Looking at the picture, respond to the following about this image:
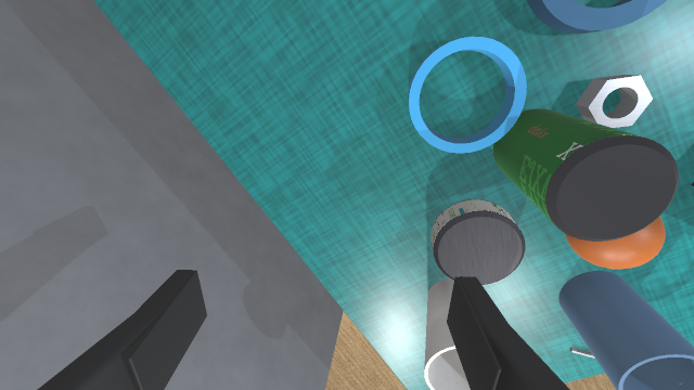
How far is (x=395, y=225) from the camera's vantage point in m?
0.339

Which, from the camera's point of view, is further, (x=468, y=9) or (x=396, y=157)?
(x=396, y=157)

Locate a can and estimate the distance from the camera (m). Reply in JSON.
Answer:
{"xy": [588, 173], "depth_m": 0.171}

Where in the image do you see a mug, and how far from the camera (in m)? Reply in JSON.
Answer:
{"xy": [627, 334], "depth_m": 0.255}

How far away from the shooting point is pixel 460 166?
30.2cm

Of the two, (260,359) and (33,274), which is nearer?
(33,274)

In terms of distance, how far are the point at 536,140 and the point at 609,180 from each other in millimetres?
55

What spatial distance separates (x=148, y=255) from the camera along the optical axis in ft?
1.522

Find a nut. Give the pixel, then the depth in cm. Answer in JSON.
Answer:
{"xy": [627, 103], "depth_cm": 25.1}

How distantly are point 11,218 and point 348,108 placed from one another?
0.407m

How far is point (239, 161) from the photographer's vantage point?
1.110ft

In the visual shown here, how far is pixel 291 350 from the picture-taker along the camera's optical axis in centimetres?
61.1

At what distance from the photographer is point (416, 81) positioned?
0.257m

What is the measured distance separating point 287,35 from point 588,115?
0.885 ft

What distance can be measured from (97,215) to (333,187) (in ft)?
1.160

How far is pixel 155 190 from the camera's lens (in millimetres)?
531

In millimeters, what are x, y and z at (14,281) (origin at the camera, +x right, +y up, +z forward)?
(-358, -93, 329)

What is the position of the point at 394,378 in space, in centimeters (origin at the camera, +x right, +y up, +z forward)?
(21.4, -83.4, 138.7)

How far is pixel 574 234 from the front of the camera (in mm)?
187

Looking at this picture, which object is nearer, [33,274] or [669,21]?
[669,21]
